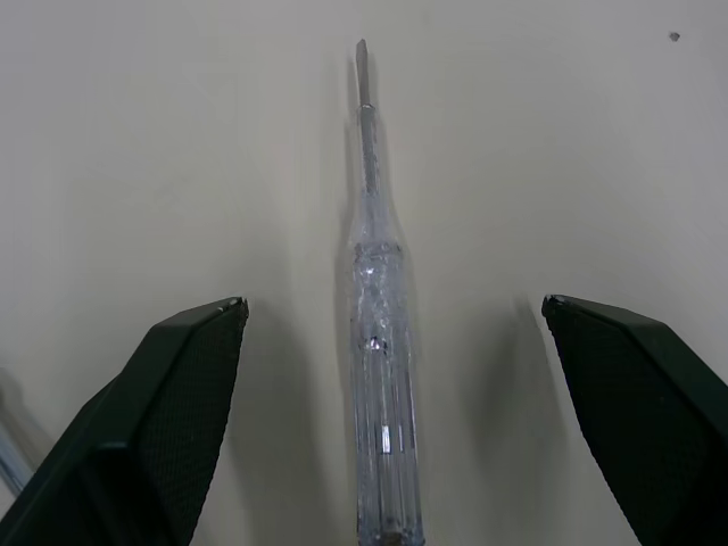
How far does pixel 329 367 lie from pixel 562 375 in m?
0.06

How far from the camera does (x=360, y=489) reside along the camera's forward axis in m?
0.10

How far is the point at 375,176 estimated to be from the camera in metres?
0.12

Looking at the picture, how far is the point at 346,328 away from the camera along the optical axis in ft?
0.38

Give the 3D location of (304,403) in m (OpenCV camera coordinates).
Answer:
(-0.015, 0.032, 0.111)

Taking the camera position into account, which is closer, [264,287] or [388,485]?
[388,485]

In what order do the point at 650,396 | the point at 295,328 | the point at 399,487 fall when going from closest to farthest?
the point at 650,396
the point at 399,487
the point at 295,328

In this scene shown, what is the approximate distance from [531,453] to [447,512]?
0.080 ft

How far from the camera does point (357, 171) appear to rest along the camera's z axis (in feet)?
0.42

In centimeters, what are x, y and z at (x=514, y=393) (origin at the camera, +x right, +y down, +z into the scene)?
(3.7, 2.9, 11.0)

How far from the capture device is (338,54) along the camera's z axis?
5.48 inches

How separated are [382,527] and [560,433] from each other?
0.158 feet

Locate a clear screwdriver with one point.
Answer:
[378,342]

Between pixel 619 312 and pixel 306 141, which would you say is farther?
pixel 306 141

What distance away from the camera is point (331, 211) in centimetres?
12.6

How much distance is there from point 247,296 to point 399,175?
0.05m

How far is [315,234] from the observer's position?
0.12 metres

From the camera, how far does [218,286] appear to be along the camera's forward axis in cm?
12.1
